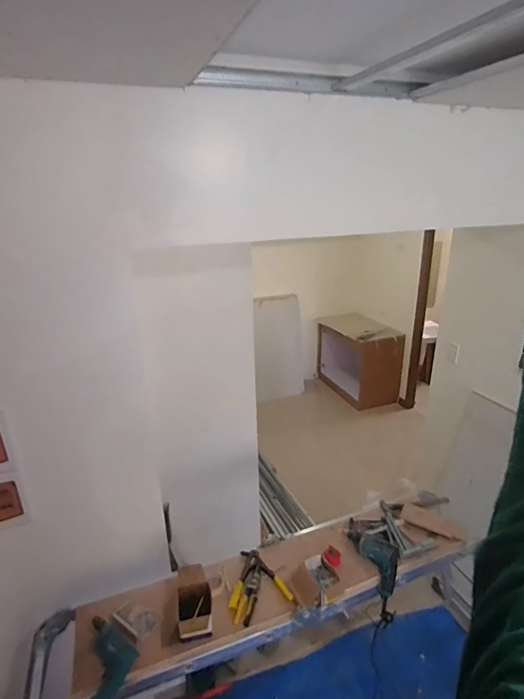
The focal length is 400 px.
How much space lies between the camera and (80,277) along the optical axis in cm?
146.7

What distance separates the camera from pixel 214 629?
1.343 metres

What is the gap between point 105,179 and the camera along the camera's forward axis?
4.342 ft

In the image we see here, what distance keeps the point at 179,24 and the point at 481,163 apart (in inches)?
48.65

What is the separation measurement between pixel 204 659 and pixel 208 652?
2.0 centimetres

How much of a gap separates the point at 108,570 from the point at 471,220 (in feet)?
6.743

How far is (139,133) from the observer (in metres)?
1.242

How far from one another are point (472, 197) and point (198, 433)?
1.704 meters

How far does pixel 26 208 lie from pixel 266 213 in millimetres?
819

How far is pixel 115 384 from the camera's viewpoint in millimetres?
1663

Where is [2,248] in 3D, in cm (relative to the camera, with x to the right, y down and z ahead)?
(-80.7, -31.5, 126.0)

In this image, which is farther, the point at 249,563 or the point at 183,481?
the point at 183,481

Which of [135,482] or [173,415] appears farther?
[173,415]

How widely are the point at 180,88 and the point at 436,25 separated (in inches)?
26.95

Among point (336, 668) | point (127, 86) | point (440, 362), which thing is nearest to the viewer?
point (127, 86)

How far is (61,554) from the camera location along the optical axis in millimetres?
1494

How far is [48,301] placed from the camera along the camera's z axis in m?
1.446

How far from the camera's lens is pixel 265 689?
194.5cm

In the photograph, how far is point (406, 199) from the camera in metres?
1.673

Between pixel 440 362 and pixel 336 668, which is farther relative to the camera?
pixel 440 362

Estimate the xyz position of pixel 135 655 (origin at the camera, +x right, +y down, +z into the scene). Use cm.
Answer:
(-37.4, 90.3, 119.4)

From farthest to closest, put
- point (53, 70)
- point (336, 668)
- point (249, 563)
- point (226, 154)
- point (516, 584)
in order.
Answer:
point (336, 668) → point (249, 563) → point (226, 154) → point (53, 70) → point (516, 584)

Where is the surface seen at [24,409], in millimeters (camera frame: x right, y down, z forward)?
(-874, 220, 1490)
